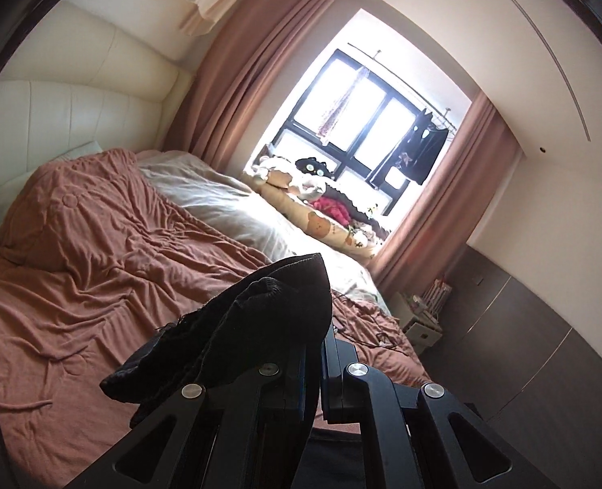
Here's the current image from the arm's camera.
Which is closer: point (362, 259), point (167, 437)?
Point (167, 437).

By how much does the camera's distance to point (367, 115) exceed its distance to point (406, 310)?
0.6 metres.

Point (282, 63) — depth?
1.3 metres.

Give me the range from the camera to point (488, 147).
1.5 metres.

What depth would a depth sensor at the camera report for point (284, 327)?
0.1 metres.

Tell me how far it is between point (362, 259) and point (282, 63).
1.5 metres.

